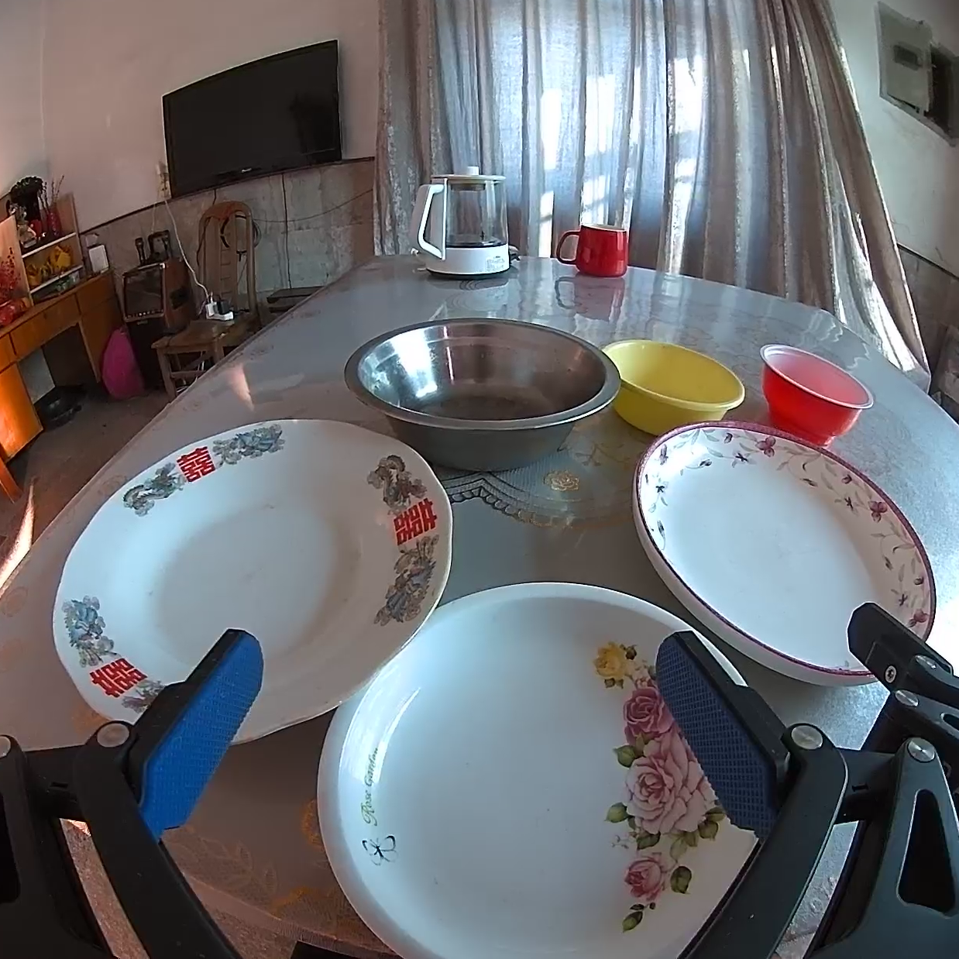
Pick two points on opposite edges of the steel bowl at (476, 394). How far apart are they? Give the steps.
Actual span ≈ 15.0 cm
Opposite edges: (355, 394), (616, 394)
Span in pixels = 616 - 355 = 261 px
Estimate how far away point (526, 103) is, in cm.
134.8
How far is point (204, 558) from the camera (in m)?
0.23
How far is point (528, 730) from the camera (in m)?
0.16
